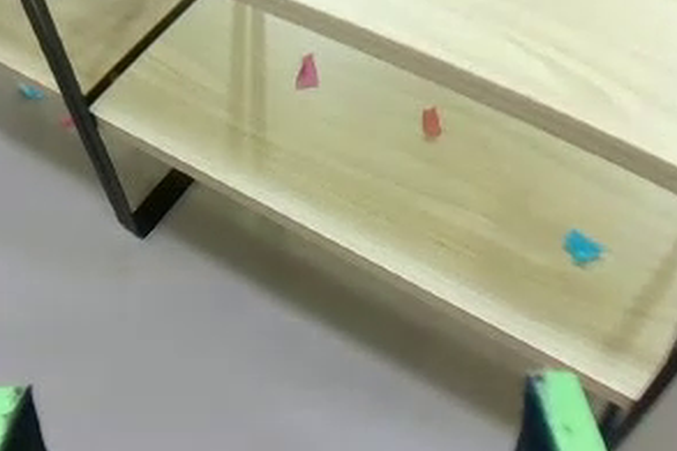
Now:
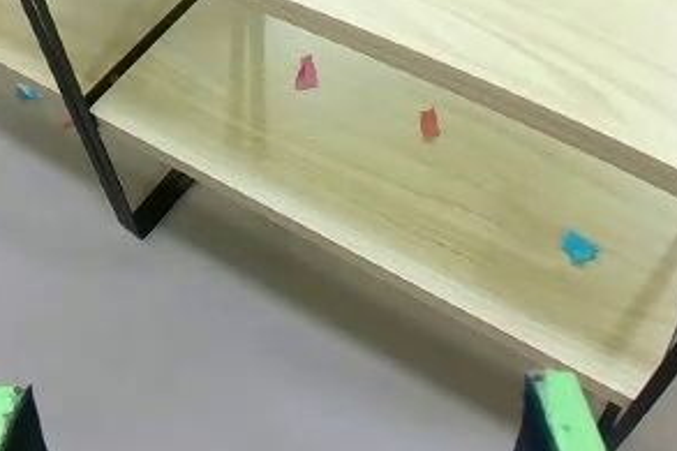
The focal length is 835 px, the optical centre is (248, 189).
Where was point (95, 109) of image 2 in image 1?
[95, 109]
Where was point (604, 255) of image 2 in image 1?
[606, 255]
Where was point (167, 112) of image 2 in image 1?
[167, 111]
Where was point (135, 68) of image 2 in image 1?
[134, 67]
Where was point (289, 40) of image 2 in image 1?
[290, 39]
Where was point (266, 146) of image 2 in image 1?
[267, 146]
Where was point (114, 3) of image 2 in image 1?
[114, 2]
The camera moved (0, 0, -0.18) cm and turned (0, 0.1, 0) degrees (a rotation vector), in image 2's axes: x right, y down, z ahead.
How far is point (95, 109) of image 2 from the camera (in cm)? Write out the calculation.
Match in image 1: (95, 109)
Lens distortion: small
Without the rotation = (95, 109) rotated by (0, -0.1, 0) degrees = (93, 109)
Disparity in x = 93 - 95 = -2 px, too small to triangulate
Estimated depth ~ 56.7 cm
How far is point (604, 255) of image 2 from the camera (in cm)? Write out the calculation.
Match in image 1: (606, 255)
Lens distortion: too large to triangulate
Estimated depth ~ 45.7 cm
